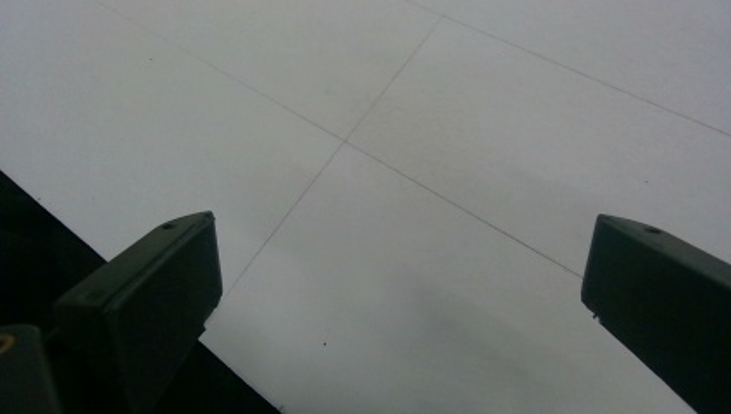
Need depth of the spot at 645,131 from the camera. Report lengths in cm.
It's about 17.2 centimetres away.
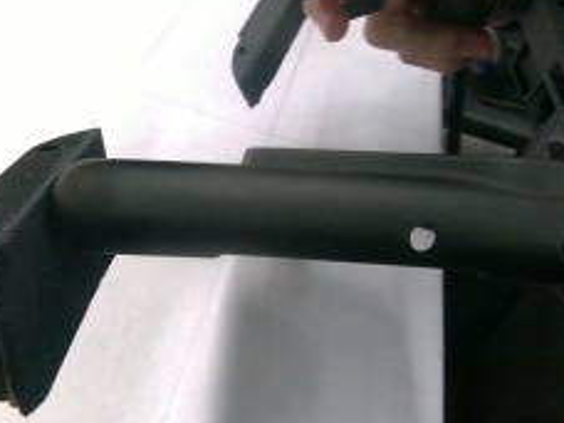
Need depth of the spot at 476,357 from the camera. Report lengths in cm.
It's about 24.7 centimetres away.
